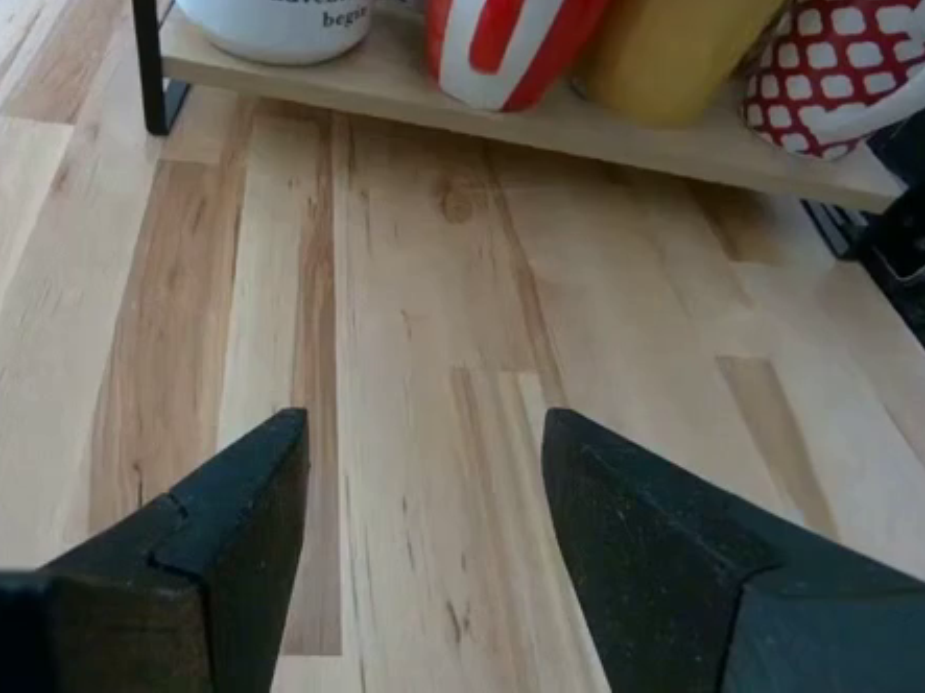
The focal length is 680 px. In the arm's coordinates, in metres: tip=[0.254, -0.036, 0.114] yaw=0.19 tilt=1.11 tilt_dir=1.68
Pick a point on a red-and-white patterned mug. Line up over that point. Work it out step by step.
Red-and-white patterned mug: at (886, 26)
Going straight down, the gripper lands at: (334, 677)
Offset right in the picture ≈ 0.227 m
Offset up in the picture ≈ 0.251 m
Picture right, in the arm's axes = (cos(yaw), sin(yaw)) = (cos(0.19), sin(0.19)) = (0.982, 0.189)
Picture up, in the arm's axes = (-sin(yaw), cos(yaw)) = (-0.189, 0.982)
Move = offset right * picture right + offset up * picture up = 0.227 * (0.982, 0.189) + 0.251 * (-0.189, 0.982) = (0.175, 0.289) m
New position = tip + move = (0.254, -0.036) + (0.175, 0.289) = (0.429, 0.253) m
Length of the move = sqrt(0.175^2 + 0.289^2) = 0.338 m
Already lined up (within 0.02 m)? 0.338 >= 0.02, so no
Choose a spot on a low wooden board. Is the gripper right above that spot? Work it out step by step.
Low wooden board: at (372, 80)
Going straight down, the gripper lands at: (334, 677)
Offset right in the picture ≈ 0.000 m
Offset up in the picture ≈ 0.259 m
Picture right, in the arm's axes = (cos(yaw), sin(yaw)) = (cos(0.19), sin(0.19)) = (0.982, 0.189)
Picture up, in the arm's axes = (-sin(yaw), cos(yaw)) = (-0.189, 0.982)
Move = offset right * picture right + offset up * picture up = 0.000 * (0.982, 0.189) + 0.259 * (-0.189, 0.982) = (-0.049, 0.254) m
New position = tip + move = (0.254, -0.036) + (-0.049, 0.254) = (0.205, 0.218) m
Length of the move = sqrt((-0.049)^2 + 0.254^2) = 0.259 m
Lined up (within 0.02 m)? 0.259 >= 0.02, so no
